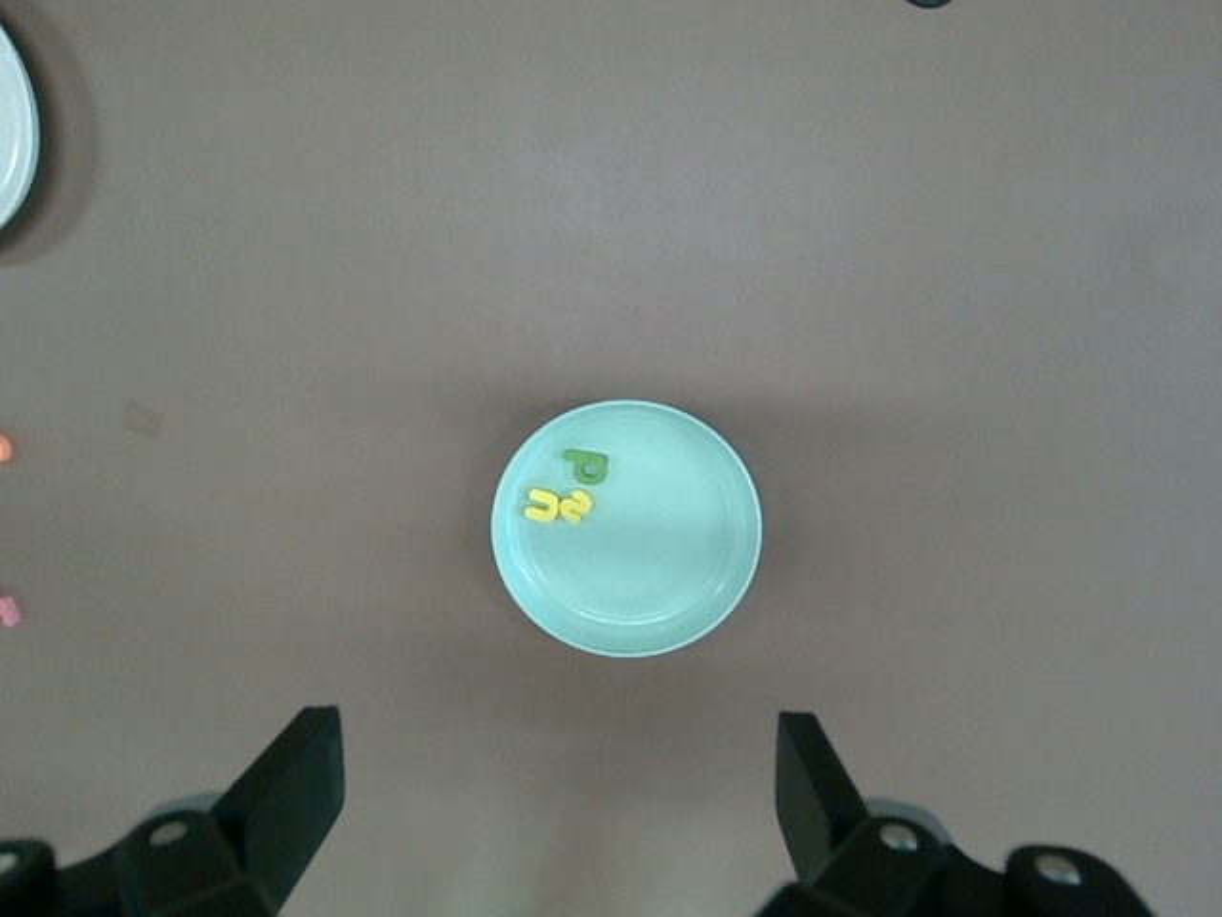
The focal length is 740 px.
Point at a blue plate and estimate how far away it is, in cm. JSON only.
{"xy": [625, 507], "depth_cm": 56.3}
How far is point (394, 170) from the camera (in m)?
0.52
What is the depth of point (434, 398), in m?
0.55
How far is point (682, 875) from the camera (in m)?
0.64
